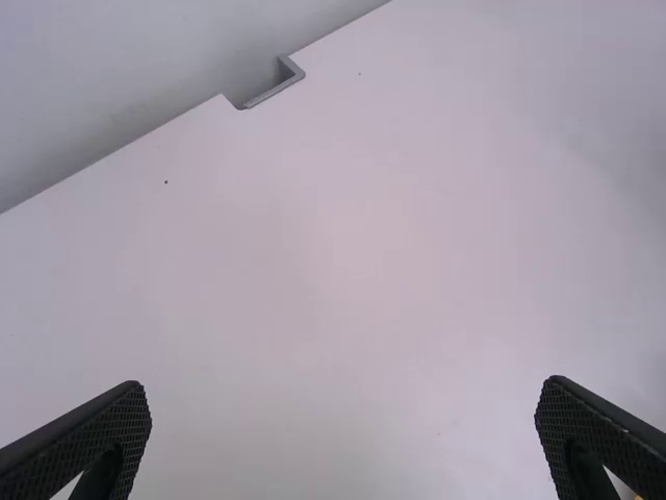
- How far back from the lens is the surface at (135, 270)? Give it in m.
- The surface at (135, 270) appears at a camera distance of 0.265 metres.
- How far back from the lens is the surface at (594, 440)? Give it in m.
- The surface at (594, 440) appears at a camera distance of 0.074 metres.
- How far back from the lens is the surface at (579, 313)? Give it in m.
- The surface at (579, 313) appears at a camera distance of 0.241 metres.
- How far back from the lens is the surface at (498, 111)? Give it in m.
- The surface at (498, 111) appears at a camera distance of 0.314 metres.
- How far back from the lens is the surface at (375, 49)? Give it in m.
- The surface at (375, 49) appears at a camera distance of 0.353 metres.
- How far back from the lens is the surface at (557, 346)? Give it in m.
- The surface at (557, 346) appears at a camera distance of 0.232 metres.
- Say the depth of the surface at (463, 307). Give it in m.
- In camera coordinates, the surface at (463, 307) has a depth of 0.245 metres.
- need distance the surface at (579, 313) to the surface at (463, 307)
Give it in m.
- The 3D distance between the surface at (579, 313) and the surface at (463, 307) comes to 0.068 metres.
